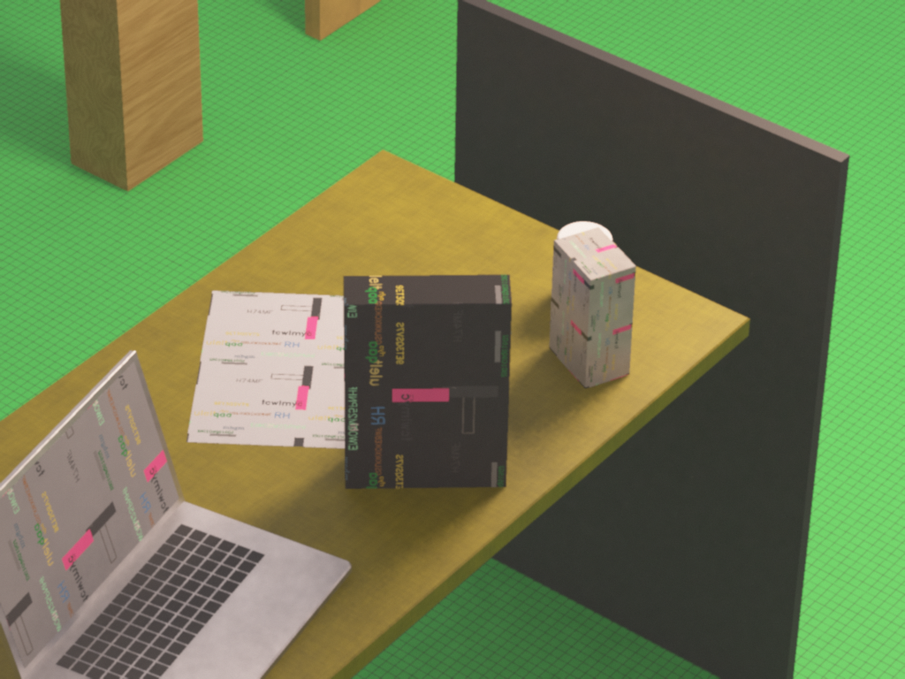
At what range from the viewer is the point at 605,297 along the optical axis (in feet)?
12.884

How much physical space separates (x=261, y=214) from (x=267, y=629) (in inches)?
82.33

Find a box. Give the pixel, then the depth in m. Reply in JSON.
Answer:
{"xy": [426, 380], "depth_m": 3.751}

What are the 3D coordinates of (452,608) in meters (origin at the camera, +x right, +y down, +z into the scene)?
(0.001, 0.399, 4.881)

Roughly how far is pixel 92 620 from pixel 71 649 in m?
0.052

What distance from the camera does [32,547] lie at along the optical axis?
3.570 meters

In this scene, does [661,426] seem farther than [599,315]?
Yes

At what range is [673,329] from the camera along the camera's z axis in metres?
4.097

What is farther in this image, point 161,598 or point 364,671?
point 364,671

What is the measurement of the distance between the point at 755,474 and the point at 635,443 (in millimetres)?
203

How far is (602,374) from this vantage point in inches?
157.48

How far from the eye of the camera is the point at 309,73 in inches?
236.34

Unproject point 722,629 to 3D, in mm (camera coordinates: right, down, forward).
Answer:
(387, 415, 4716)

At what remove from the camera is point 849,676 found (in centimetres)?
477.9

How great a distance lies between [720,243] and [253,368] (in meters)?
0.692

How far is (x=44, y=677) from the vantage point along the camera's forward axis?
11.732ft

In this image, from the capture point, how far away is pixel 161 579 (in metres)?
3.701

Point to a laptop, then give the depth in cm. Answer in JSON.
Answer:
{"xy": [140, 559], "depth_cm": 372.9}

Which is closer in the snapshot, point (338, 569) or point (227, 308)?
point (338, 569)
